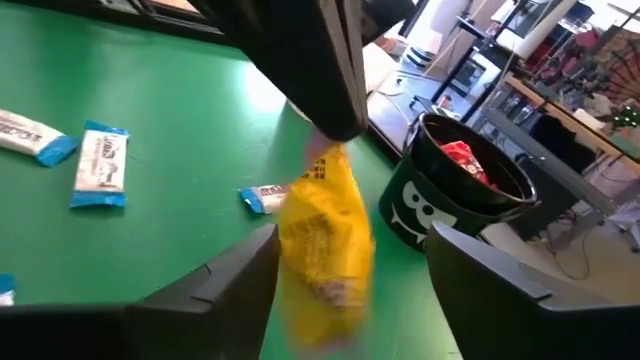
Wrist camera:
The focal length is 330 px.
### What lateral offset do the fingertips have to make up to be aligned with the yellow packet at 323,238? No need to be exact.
0.01 meters to the left

